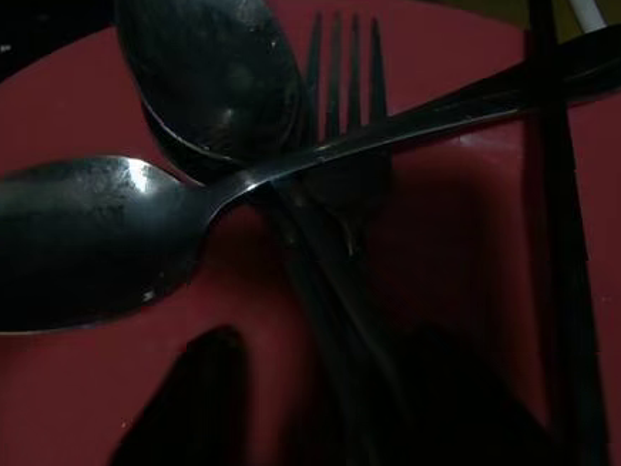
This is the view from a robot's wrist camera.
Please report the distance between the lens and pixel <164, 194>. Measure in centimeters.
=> 10.8 cm.
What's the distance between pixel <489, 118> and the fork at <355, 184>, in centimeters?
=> 3.2 cm.
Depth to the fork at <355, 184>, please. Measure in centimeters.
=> 11.7 cm.
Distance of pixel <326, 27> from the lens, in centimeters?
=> 12.8 cm.
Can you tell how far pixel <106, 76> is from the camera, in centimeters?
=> 12.6 cm.
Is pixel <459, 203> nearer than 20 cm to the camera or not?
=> Yes.
